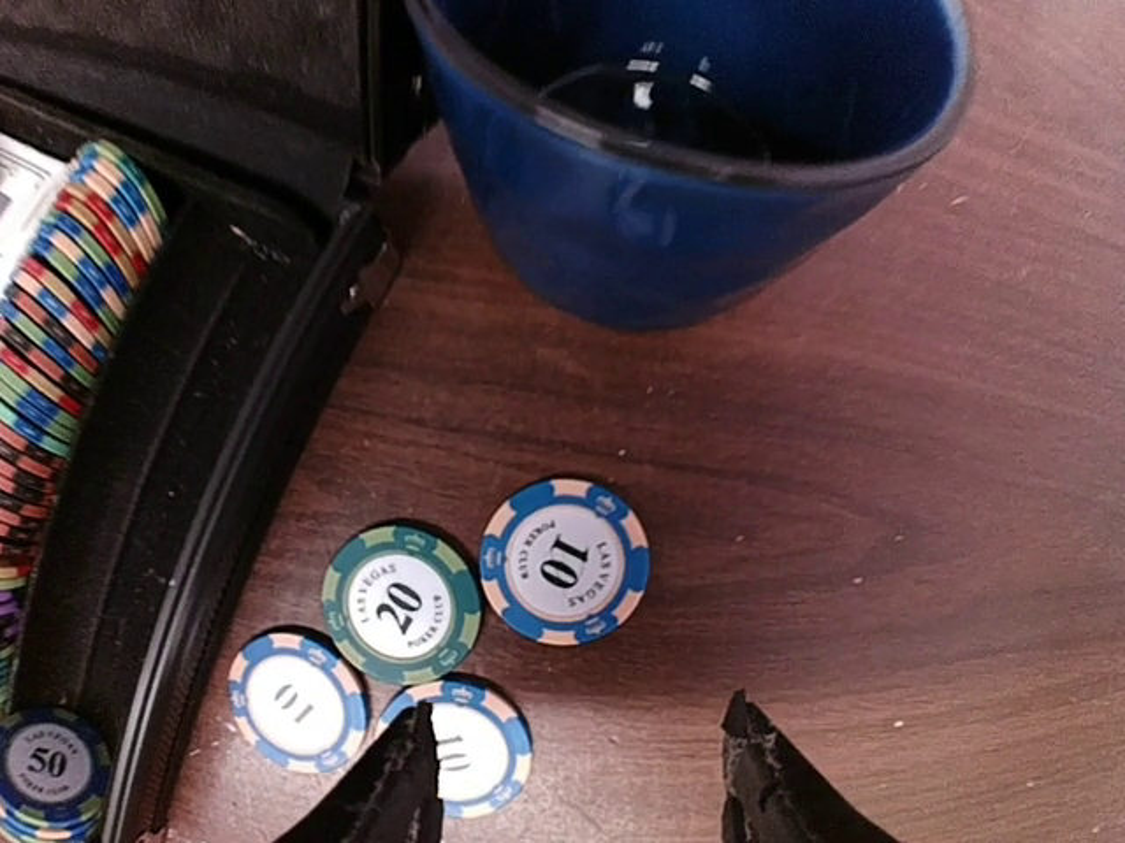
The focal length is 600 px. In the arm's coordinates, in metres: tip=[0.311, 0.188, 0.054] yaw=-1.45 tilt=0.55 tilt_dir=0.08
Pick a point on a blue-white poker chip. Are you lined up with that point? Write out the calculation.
Blue-white poker chip: at (565, 554)
Spot straight below the gripper: (576, 667)
Error right in the image ≈ -0.003 m
Error up in the image ≈ 0.029 m
Image right, in the arm's axes = (cos(yaw), sin(yaw)) = (cos(-1.45), sin(-1.45)) = (0.121, -0.993)
Image up, in the arm's axes = (-sin(yaw), cos(yaw)) = (0.993, 0.121)
Move = error right × image right + error up × image up = -0.003 × (0.121, -0.993) + 0.029 × (0.993, 0.121) = (0.028, 0.006) m
Target = tip + move = (0.311, 0.188) + (0.028, 0.006) = (0.339, 0.194) m
Distance to move = √(0.028² + 0.006²) = 0.029 m
Lined up (within 0.02 m)? 0.029 ≥ 0.02, so no
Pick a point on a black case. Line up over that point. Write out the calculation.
Black case: at (264, 113)
Spot straight below the gripper: (576, 667)
Error right in the image ≈ -0.068 m
Error up in the image ≈ 0.125 m
Image right, in the arm's axes = (cos(yaw), sin(yaw)) = (cos(-1.45), sin(-1.45)) = (0.121, -0.993)
Image up, in the arm's axes = (-sin(yaw), cos(yaw)) = (0.993, 0.121)
Move = error right × image right + error up × image up = -0.068 × (0.121, -0.993) + 0.125 × (0.993, 0.121) = (0.116, 0.083) m
Target = tip + move = (0.311, 0.188) + (0.116, 0.083) = (0.427, 0.271) m
Distance to move = √(0.116² + 0.083²) = 0.143 m
Lined up before moving (within 0.02 m)? 0.143 ≥ 0.02, so no
